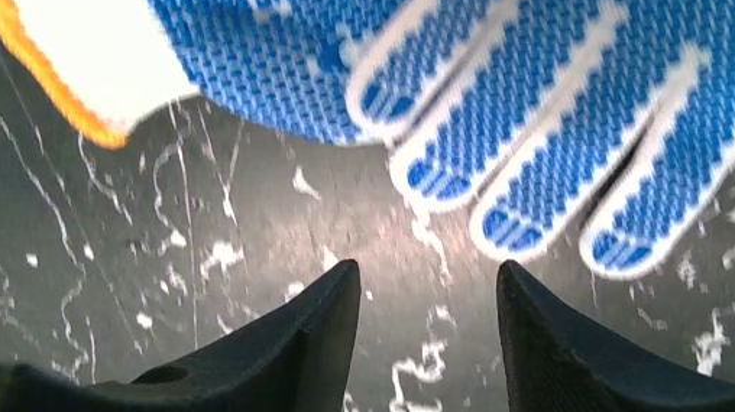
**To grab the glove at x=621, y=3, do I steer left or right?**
right

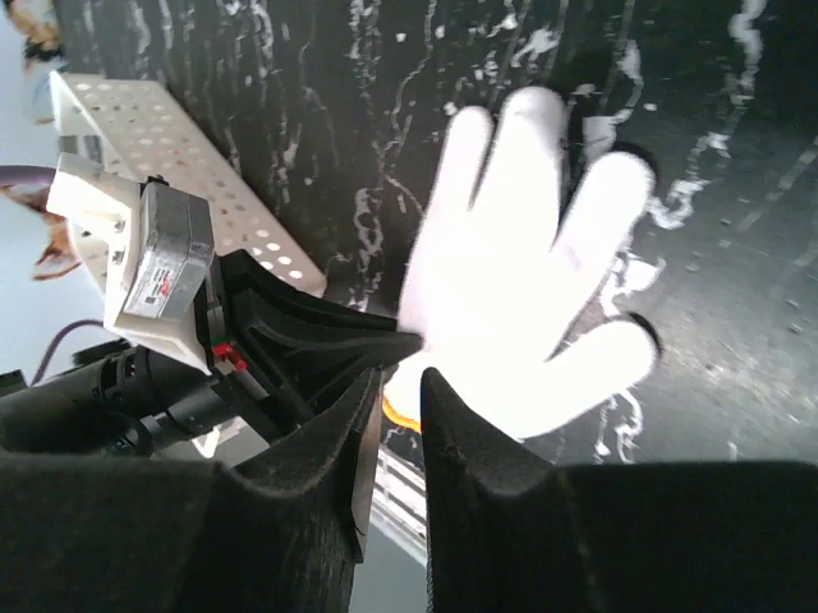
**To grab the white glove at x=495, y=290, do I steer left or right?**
right

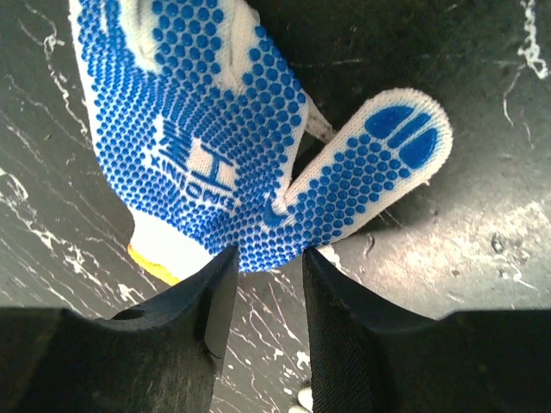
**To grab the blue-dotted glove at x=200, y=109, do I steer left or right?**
left

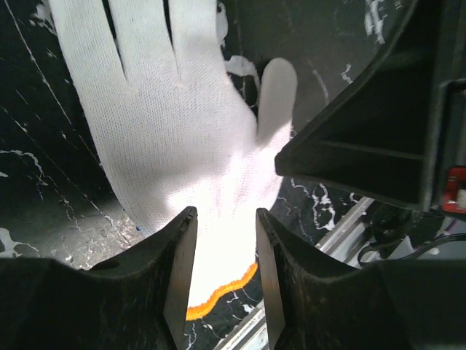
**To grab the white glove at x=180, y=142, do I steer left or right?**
left

